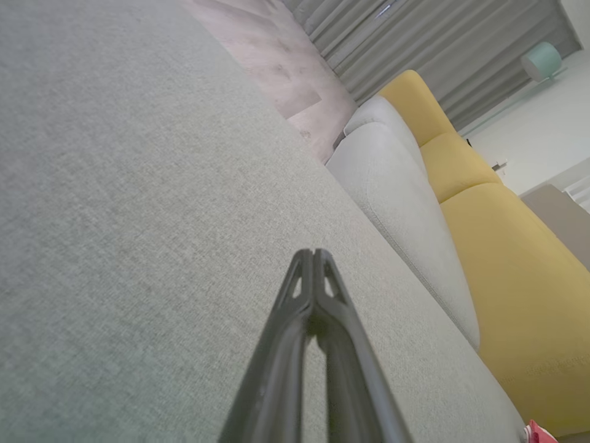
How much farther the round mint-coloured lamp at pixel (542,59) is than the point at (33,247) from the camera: 2275 millimeters.
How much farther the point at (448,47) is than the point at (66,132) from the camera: 2853 millimeters.
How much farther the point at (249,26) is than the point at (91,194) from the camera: 1701 millimeters.
